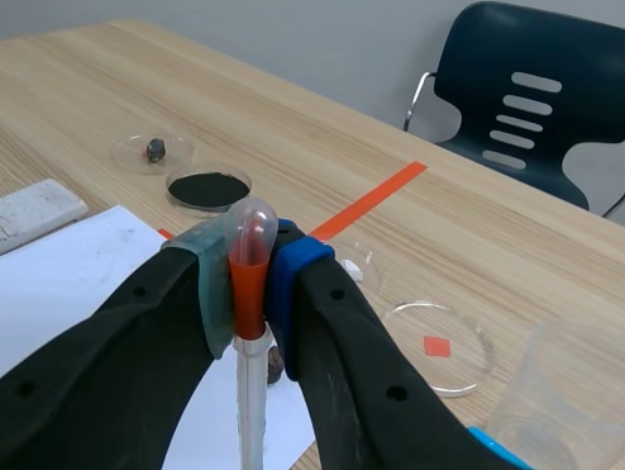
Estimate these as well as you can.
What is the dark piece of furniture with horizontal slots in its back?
A chair
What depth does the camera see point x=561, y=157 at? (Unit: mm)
1232
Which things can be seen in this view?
A gripper holding a pipette, several shallow round dishes, white paper, strips of orange-red tape, a clear plastic cup and a dark chair.
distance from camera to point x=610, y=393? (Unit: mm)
295
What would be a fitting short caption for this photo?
Robot gripper at work over a table
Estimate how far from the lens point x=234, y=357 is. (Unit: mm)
372
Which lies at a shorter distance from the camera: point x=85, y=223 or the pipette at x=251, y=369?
pipette at x=251, y=369
